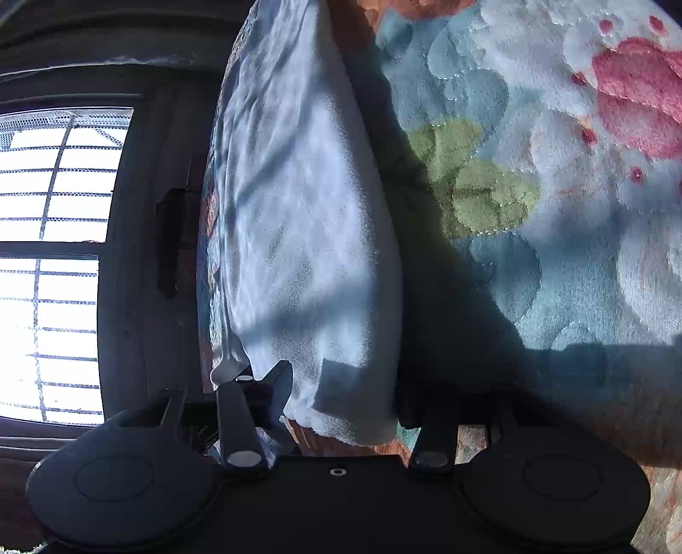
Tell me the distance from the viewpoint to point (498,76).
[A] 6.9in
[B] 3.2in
[B]
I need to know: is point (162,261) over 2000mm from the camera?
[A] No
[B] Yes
[A]
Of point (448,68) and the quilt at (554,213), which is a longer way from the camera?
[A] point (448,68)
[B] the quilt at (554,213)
[A]
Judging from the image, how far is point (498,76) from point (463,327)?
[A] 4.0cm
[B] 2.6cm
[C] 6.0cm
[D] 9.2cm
[D]
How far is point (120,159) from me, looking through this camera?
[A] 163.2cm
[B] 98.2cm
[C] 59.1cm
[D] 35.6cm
[B]
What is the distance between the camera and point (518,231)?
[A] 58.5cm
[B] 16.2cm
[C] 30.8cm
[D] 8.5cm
[D]
